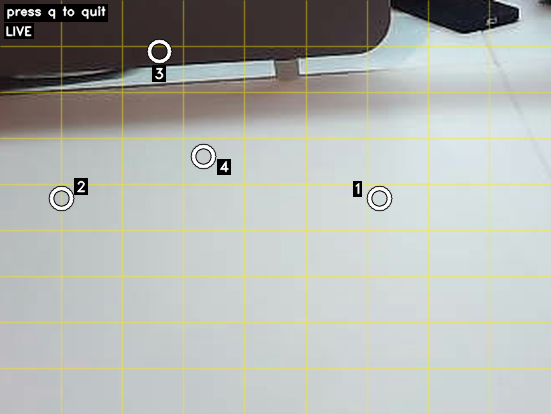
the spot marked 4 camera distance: 23.9 in
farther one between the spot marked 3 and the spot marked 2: the spot marked 3
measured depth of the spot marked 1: 20.3 in
